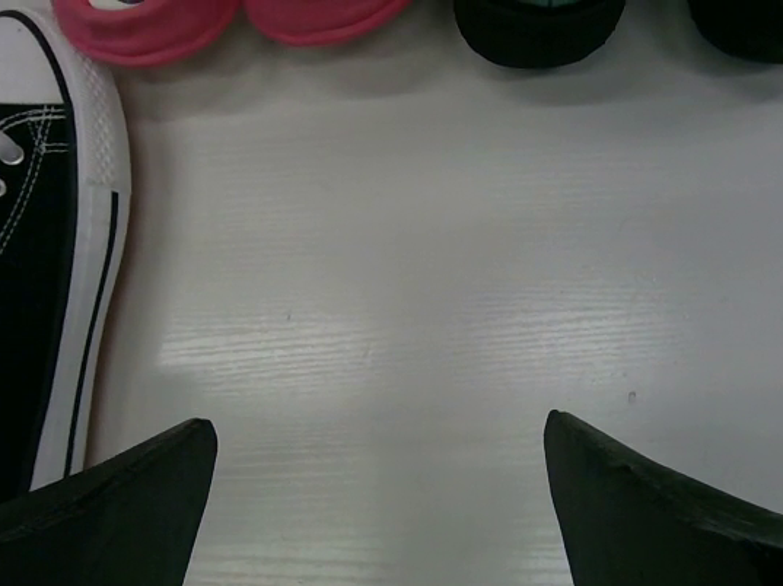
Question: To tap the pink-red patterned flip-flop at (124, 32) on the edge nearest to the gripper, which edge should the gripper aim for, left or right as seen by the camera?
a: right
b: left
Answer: a

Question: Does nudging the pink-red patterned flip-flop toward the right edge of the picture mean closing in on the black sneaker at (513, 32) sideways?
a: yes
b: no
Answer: a

